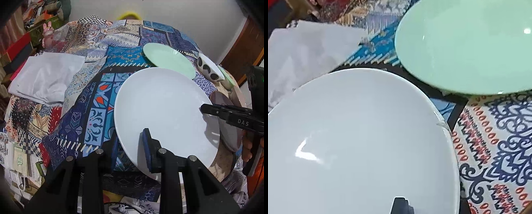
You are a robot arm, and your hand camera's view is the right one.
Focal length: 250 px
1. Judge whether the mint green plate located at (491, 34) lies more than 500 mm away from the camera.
No
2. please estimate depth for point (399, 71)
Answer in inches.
~9.0 in
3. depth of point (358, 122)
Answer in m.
~0.166 m
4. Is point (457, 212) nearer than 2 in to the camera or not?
No
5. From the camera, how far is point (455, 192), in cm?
~10.4 cm
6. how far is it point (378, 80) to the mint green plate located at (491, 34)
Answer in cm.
~12.3 cm
